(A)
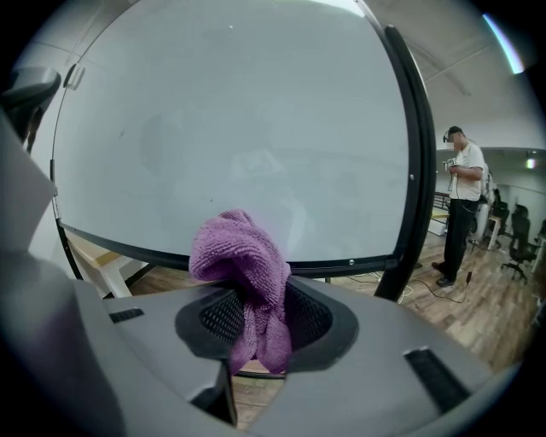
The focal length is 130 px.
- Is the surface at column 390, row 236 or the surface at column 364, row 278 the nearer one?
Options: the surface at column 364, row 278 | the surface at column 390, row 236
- the surface at column 390, row 236
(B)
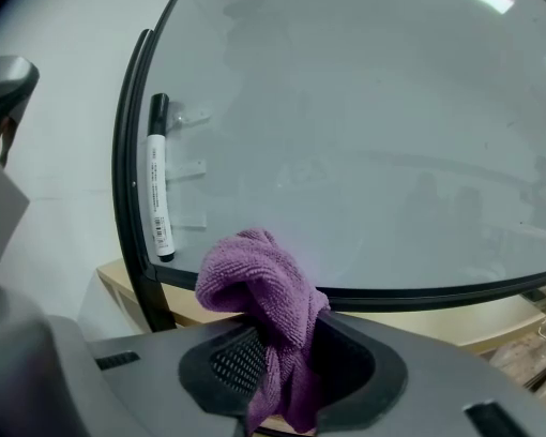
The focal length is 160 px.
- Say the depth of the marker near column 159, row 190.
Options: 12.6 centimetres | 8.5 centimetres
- 12.6 centimetres
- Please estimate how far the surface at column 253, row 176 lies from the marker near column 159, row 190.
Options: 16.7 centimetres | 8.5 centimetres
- 8.5 centimetres
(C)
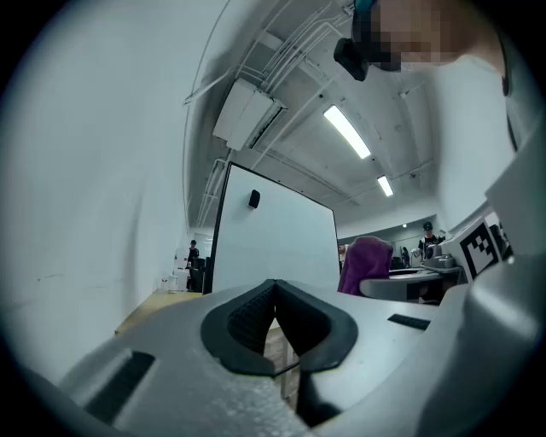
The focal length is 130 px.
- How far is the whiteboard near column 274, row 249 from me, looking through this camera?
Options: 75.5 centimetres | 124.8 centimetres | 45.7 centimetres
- 75.5 centimetres
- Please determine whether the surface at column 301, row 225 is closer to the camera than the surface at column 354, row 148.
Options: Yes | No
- Yes
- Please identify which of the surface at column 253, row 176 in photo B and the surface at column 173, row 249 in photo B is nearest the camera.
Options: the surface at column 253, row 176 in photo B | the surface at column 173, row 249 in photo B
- the surface at column 253, row 176 in photo B
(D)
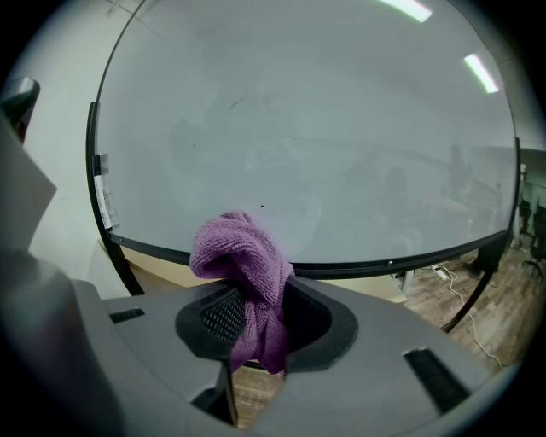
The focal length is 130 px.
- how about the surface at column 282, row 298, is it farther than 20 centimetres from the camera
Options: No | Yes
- No
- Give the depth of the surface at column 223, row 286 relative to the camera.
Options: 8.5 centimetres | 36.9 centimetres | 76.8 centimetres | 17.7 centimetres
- 8.5 centimetres
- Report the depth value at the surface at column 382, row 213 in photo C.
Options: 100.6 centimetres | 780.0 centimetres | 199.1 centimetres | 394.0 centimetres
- 394.0 centimetres
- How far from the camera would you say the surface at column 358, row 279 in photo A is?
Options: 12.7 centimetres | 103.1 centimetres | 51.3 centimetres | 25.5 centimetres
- 103.1 centimetres
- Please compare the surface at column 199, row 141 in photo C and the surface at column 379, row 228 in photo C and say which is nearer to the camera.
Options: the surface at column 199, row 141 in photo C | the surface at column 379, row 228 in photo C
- the surface at column 199, row 141 in photo C
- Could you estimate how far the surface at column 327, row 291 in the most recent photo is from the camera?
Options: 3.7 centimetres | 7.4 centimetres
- 7.4 centimetres
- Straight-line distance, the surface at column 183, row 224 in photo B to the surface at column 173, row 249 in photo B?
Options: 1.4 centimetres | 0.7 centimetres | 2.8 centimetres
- 2.8 centimetres
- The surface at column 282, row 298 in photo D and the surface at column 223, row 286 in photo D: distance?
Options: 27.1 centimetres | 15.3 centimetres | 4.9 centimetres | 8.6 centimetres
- 4.9 centimetres
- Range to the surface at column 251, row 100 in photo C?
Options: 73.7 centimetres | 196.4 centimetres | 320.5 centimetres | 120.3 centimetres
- 120.3 centimetres
